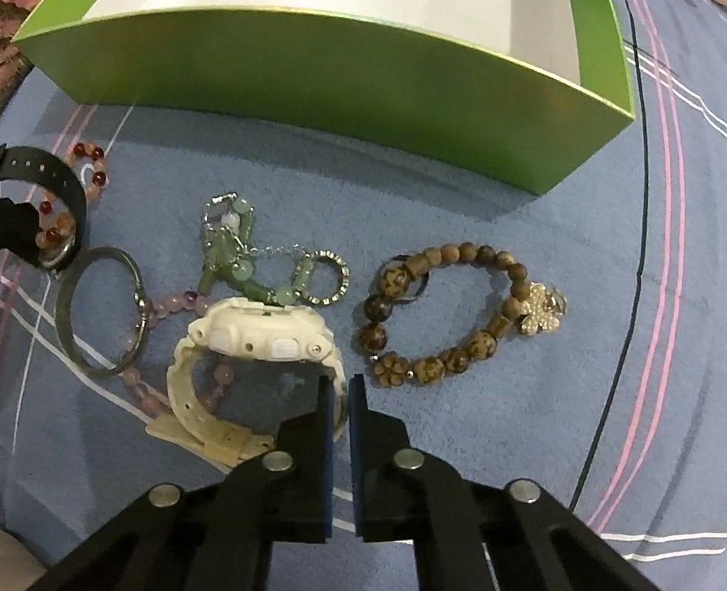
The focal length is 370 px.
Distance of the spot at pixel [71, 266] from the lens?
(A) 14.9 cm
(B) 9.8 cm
A

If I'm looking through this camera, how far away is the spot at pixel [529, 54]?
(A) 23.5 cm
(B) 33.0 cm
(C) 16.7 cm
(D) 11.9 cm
C

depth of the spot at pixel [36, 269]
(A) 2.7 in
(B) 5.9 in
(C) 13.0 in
B

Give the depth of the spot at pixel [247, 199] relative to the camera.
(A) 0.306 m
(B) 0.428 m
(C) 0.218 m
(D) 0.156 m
D

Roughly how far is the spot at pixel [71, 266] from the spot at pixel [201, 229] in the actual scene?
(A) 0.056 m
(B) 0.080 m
B

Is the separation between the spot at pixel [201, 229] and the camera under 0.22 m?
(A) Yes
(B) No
A

